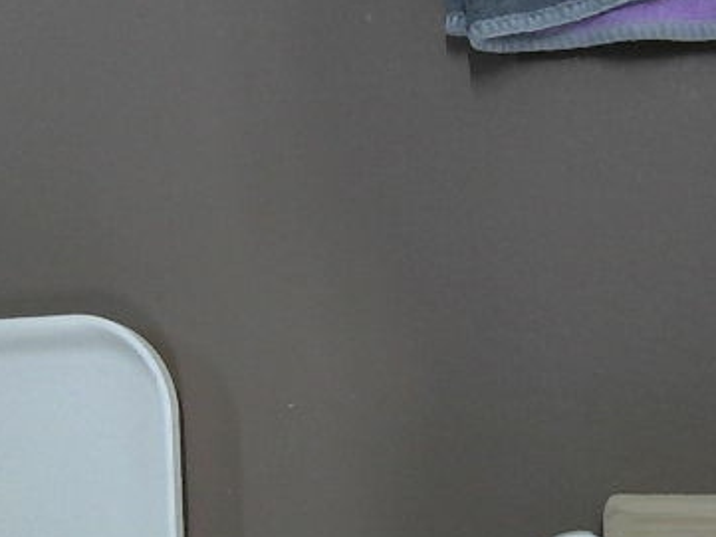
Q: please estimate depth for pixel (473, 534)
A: 28.5 cm.
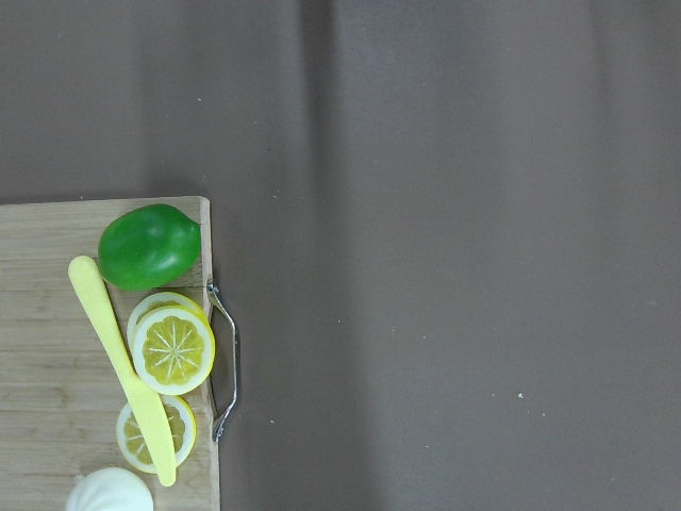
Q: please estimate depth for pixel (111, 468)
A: 34.6 cm.
